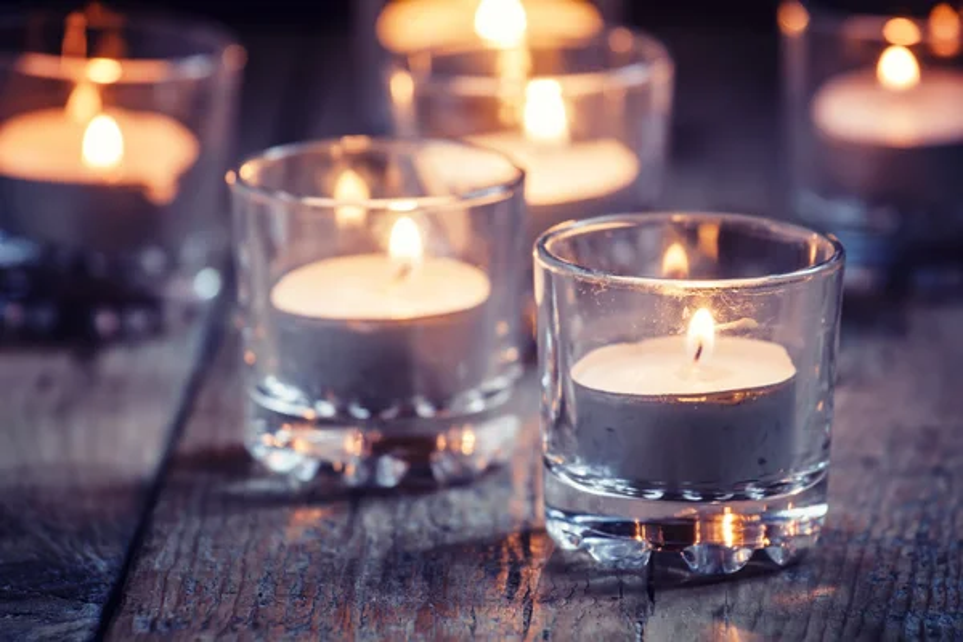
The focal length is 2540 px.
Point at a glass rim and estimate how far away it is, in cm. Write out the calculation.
Position in the image: (694, 284)
Endpoints: (536, 246), (845, 255)
Size in the image = sqrt((845 - 536)^2 + (255 - 246)^2) = 309 px
Physical size ≈ 5.2 cm
Depth = focal length * physical size / size in the image = 2540 * 5.2 / 309 = 42.7 cm
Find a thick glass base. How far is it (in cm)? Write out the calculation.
Position in the image: (686, 527)
Endpoints: (548, 524), (820, 527)
Size in the image = sqrt((820 - 548)^2 + (527 - 524)^2) = 272 px
Physical size ≈ 4.6 cm
Depth = focal length * physical size / size in the image = 2540 * 4.6 / 272 = 43.0 cm
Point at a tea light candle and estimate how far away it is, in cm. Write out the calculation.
Position in the image: (382, 325)
Endpoints: (278, 333), (483, 316)
Size in the image = sqrt((483 - 278)^2 + (333 - 316)^2) = 206 px
Physical size ≈ 3.8 cm
Depth = focal length * physical size / size in the image = 2540 * 3.8 / 206 = 46.9 cm
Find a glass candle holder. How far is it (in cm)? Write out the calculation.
Position in the image: (686, 387)
Endpoints: (686, 214), (689, 567)
Size in the image = sqrt((689 - 686)^2 + (567 - 214)^2) = 353 px
Physical size ≈ 5.9 cm
Depth = focal length * physical size / size in the image = 2540 * 5.9 / 353 = 42.5 cm
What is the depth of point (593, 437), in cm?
42.7
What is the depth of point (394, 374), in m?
0.466
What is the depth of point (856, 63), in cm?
61.8
